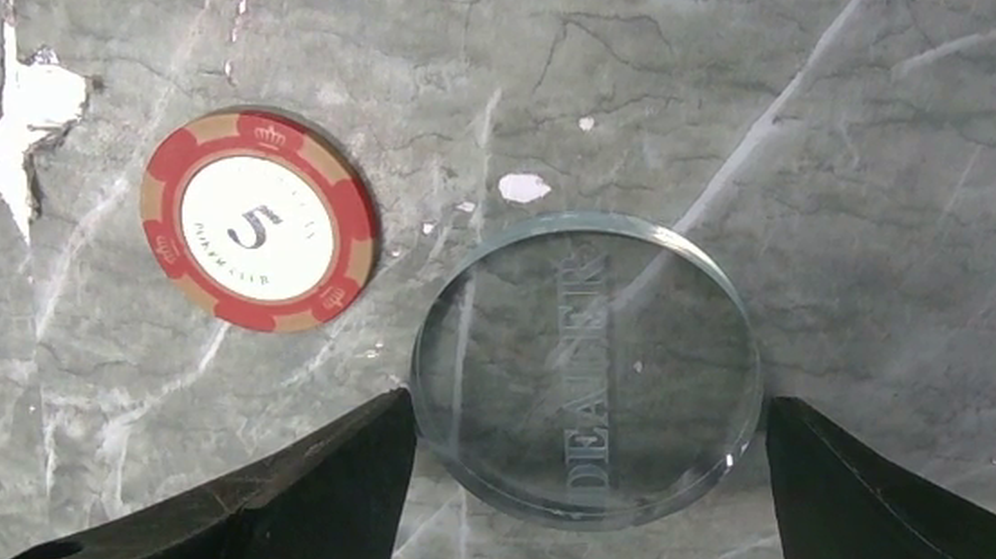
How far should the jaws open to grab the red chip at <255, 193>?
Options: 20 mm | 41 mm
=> 41 mm
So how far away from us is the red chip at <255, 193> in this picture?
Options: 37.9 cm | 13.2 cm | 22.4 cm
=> 13.2 cm
